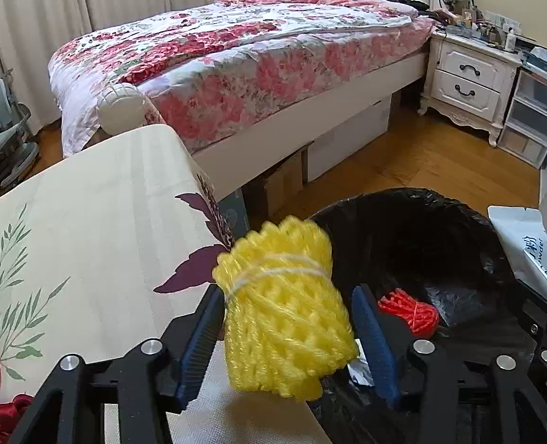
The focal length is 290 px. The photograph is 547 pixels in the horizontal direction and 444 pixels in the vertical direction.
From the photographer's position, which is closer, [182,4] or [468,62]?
[468,62]

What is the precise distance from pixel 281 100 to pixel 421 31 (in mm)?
1028

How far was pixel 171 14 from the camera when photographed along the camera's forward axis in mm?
1632

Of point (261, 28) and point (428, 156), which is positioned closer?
point (261, 28)

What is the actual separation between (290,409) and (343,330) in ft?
0.179

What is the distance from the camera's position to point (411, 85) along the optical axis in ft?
5.225

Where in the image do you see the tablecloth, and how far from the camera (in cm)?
[99, 216], 19.9 cm

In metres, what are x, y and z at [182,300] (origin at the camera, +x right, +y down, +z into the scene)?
(-0.049, 0.042, 0.149)

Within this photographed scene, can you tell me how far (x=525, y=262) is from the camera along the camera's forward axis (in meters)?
0.107

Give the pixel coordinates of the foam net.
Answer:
(284,310)

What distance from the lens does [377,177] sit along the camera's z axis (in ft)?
3.863

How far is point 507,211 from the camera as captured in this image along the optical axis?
0.446 feet

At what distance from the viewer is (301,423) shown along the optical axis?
10.6 cm

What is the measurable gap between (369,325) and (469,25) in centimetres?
196.7

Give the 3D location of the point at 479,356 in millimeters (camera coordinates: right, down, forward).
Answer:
(194, 130, 205)

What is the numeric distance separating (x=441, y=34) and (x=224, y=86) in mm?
1340

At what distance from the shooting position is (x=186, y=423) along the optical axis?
10.3 cm

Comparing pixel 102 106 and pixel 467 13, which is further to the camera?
pixel 467 13

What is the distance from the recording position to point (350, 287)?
0.284 m
